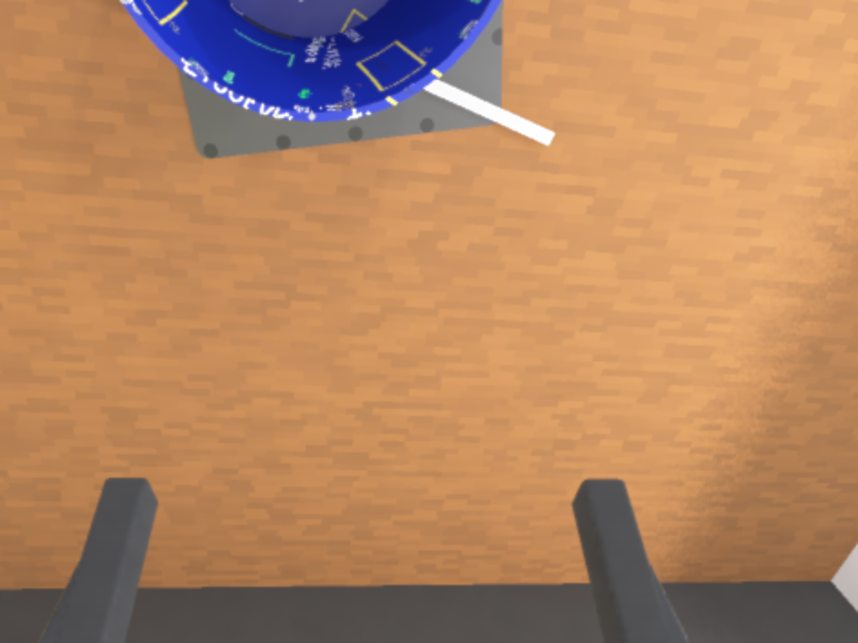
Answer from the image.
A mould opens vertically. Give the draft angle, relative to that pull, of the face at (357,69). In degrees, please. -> about 9 deg
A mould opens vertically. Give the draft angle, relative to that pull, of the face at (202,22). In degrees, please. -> about 10 deg
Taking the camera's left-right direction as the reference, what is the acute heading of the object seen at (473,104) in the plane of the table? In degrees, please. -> about 25 deg
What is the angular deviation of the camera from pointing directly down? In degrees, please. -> about 30 deg
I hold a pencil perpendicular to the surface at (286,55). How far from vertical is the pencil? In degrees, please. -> about 75 deg
